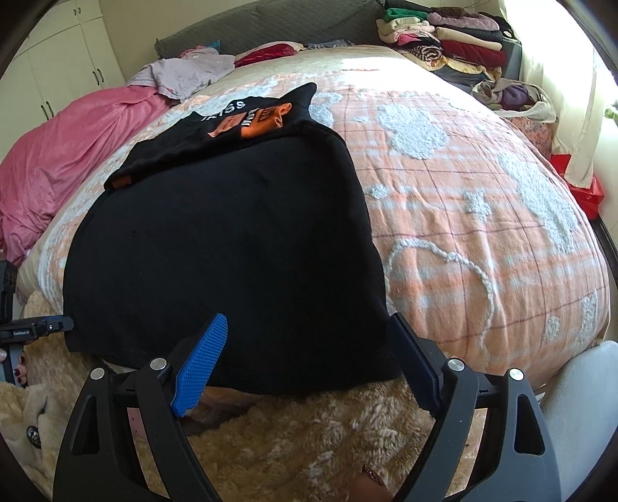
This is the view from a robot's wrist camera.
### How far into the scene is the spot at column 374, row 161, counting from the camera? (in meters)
0.210 m

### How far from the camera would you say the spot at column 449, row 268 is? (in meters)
0.142 m

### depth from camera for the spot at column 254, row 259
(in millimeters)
171 mm

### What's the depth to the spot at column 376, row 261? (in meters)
0.129 m

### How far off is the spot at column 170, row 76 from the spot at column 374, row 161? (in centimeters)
113.0 cm

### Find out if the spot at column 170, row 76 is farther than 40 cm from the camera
yes

